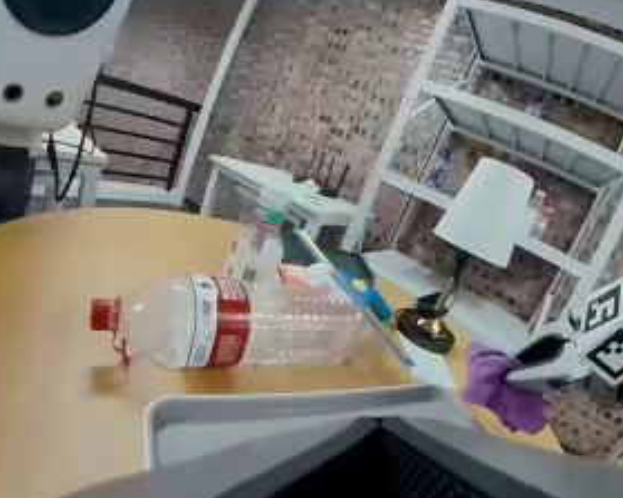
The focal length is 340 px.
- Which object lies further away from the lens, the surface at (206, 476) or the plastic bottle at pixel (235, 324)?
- the plastic bottle at pixel (235, 324)
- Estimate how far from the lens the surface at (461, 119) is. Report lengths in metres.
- around 1.578 metres
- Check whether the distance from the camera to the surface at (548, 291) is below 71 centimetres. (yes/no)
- no
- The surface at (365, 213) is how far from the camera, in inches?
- around 57.8 inches
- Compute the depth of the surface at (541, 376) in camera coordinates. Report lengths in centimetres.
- around 33.0 centimetres
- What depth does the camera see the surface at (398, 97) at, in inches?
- around 79.2 inches
